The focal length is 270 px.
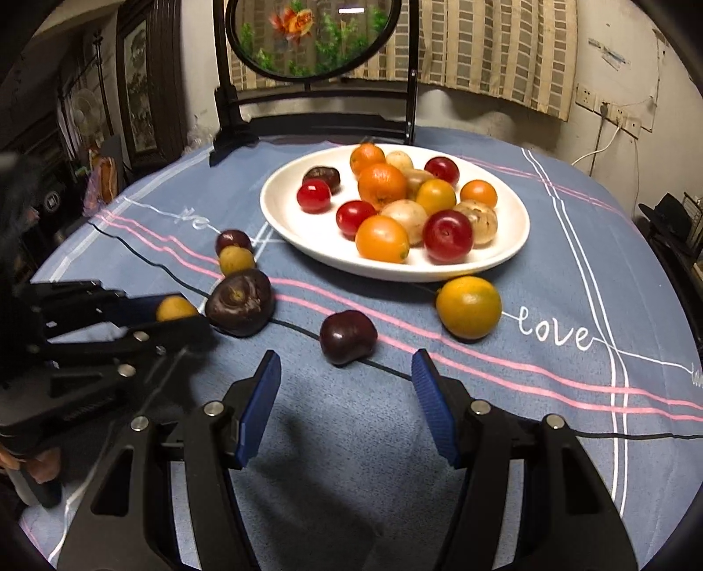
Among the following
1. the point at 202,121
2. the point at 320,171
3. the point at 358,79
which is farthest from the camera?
the point at 202,121

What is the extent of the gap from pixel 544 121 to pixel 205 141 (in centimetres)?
160.1

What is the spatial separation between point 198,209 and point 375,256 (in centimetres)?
23.6

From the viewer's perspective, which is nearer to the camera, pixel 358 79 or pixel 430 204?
pixel 430 204

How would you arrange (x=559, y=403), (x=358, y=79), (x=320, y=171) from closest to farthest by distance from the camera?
(x=559, y=403), (x=320, y=171), (x=358, y=79)

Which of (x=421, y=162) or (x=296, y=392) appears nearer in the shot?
(x=296, y=392)

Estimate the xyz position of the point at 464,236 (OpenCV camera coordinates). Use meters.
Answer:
(0.079, -0.035, 0.171)

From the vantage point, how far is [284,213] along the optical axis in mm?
238

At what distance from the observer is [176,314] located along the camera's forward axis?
134 mm

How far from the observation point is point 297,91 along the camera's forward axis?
1.177 feet

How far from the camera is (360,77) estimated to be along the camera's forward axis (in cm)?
71.6

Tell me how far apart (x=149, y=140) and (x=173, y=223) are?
1.52 m

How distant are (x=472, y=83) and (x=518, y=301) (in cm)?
86.4

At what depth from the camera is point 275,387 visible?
0.361ft

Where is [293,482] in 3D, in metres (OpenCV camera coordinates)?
(-0.026, 0.094, 0.103)

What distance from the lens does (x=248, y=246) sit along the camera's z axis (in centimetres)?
21.4

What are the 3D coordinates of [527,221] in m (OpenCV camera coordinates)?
(0.156, -0.057, 0.194)

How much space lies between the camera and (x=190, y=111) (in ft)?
3.72

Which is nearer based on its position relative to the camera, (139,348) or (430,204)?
(139,348)

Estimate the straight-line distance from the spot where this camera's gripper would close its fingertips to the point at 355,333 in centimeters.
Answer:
1.7

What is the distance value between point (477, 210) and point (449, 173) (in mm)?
87

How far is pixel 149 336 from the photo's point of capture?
0.10 m

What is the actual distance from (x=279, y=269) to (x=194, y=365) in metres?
0.10

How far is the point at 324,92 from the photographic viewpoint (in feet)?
1.15

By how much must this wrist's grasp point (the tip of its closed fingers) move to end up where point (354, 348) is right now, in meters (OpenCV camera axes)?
(0.002, -0.004, 0.012)

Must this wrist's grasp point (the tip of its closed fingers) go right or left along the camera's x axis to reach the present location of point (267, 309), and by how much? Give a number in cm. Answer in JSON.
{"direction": "left", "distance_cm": 5.2}

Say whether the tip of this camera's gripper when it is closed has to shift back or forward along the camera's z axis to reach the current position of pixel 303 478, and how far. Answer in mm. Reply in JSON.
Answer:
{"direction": "back", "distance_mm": 25}
